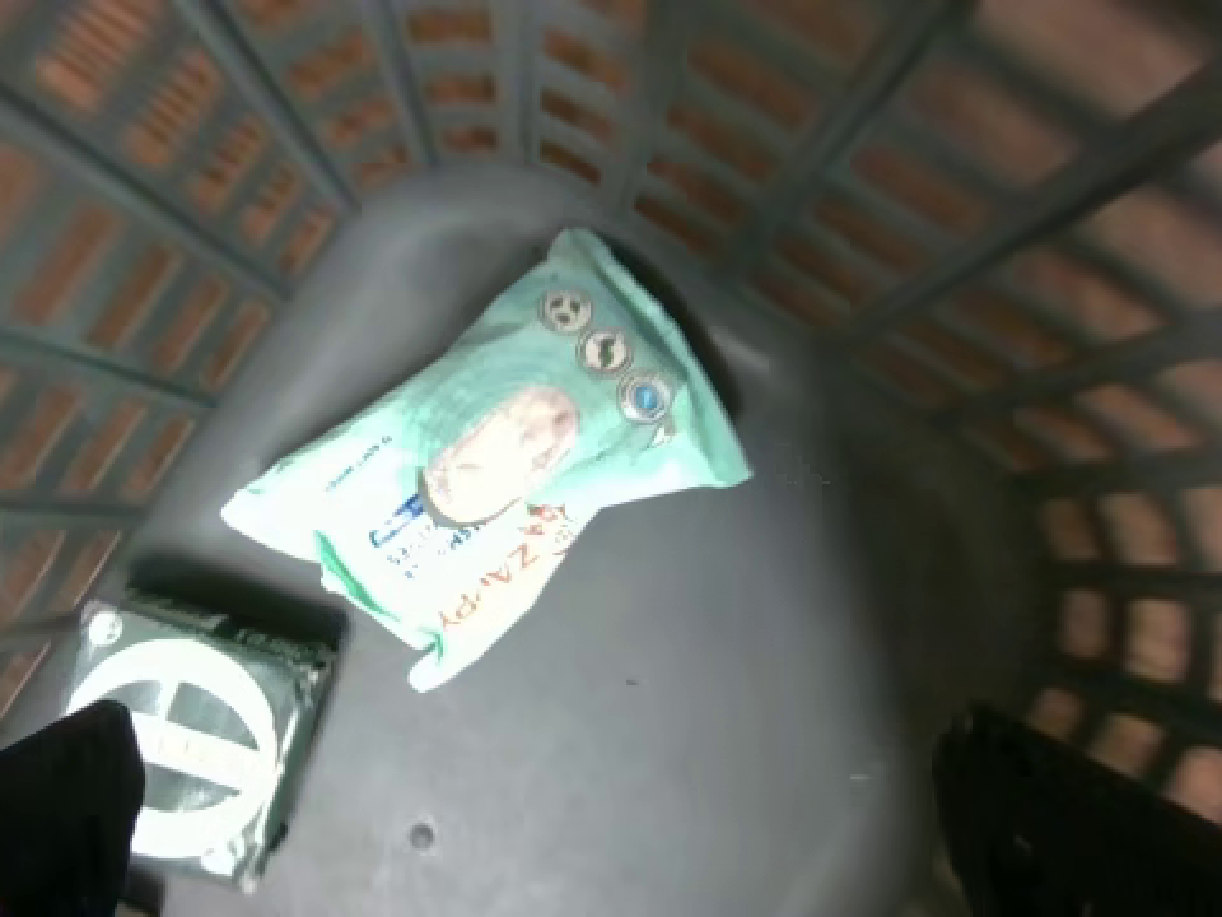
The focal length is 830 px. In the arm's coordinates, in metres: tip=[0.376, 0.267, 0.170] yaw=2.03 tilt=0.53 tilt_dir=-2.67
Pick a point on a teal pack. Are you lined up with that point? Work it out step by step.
Teal pack: pixel (561, 421)
Spot straight below the gripper: (530, 612)
Offset right in the image ≈ 0.007 m
Offset up in the image ≈ 0.051 m
Image right, in the arm's axes = (cos(yaw), sin(yaw)) = (cos(2.03), sin(2.03)) = (-0.443, 0.896)
Image up, in the arm's axes = (-sin(yaw), cos(yaw)) = (-0.896, -0.443)
Move = offset right · image right + offset up · image up = 0.007 · (-0.443, 0.896) + 0.051 · (-0.896, -0.443) = (-0.049, -0.016) m
Target = tip + move = (0.376, 0.267) + (-0.049, -0.016) = (0.327, 0.251) m
Distance to move = √((-0.049)² + (-0.016)²) = 0.052 m
Lined up (within 0.02 m)? 0.052 ≥ 0.02, so no
